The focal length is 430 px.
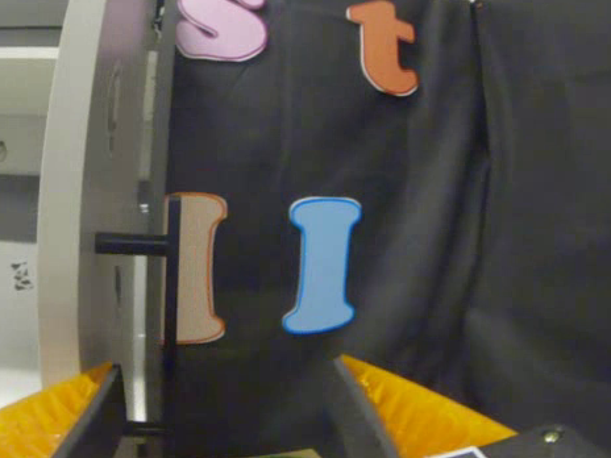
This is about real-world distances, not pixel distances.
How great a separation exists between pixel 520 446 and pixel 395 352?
0.847 metres

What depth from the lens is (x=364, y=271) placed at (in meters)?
0.848

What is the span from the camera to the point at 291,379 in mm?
831

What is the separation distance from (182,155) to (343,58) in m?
0.394

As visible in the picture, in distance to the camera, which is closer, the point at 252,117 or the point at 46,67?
the point at 46,67

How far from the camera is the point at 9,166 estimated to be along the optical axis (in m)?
0.525

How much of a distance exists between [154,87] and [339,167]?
49.9 centimetres

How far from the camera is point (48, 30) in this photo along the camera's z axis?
49.7cm

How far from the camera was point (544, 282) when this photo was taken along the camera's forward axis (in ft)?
2.394

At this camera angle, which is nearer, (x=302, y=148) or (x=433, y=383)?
(x=302, y=148)

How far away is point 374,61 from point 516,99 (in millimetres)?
327

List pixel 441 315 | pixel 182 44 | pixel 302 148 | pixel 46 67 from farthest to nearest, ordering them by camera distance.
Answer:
pixel 441 315
pixel 302 148
pixel 182 44
pixel 46 67

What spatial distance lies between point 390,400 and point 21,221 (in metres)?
0.631

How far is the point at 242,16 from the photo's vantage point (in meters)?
0.698

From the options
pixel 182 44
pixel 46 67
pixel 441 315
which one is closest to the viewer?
pixel 46 67

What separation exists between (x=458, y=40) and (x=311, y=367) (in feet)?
2.951

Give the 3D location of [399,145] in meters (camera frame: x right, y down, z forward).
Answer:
(0.200, -0.190, 0.840)

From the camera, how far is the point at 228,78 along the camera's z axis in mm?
709

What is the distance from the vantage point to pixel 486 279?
0.856 metres

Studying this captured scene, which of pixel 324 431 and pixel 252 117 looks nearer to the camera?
pixel 252 117

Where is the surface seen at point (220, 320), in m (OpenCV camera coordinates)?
(-0.154, 0.198, 0.761)

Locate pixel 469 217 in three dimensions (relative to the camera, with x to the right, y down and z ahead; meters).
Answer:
(0.363, -0.020, 0.877)

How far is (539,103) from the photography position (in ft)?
2.422
